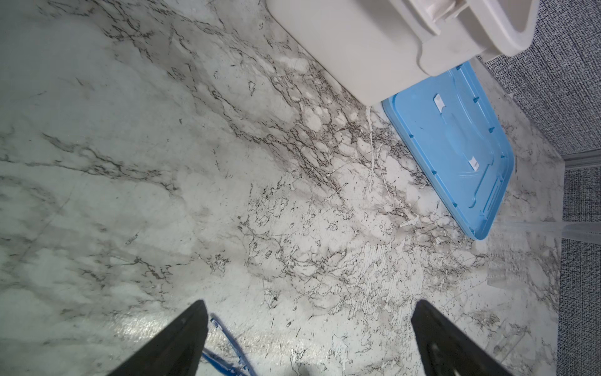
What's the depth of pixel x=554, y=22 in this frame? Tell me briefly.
Estimated at 41.6 cm.
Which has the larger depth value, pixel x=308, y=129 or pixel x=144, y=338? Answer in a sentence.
Pixel x=308, y=129 is the more distant one.
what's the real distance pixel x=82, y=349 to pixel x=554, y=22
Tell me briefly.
About 83.5 cm.
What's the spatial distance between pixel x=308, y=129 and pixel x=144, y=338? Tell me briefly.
Somewhere around 26.0 cm.
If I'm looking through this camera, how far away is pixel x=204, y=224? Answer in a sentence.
I'd say 21.2 cm.
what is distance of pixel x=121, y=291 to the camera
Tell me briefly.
Depth: 18.1 cm.
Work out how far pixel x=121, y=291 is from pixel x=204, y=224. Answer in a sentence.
It's about 8.2 cm.
